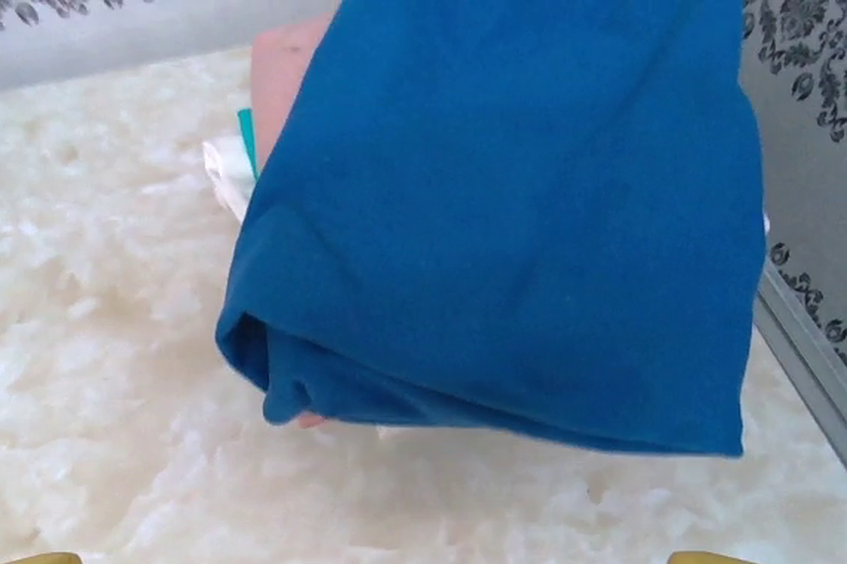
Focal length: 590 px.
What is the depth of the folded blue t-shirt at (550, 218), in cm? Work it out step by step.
True size ≈ 19.5 cm
Edge pixels: (251, 202), (765, 230)
Size in pixels = sqrt((765 - 251)^2 + (230 - 202)^2) = 515 px
Depth = focal length * true size / size in pixels = 590 * 19.5 / 515 = 22.3 cm
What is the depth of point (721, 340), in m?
0.205
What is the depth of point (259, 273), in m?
0.208
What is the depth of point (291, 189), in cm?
24.1
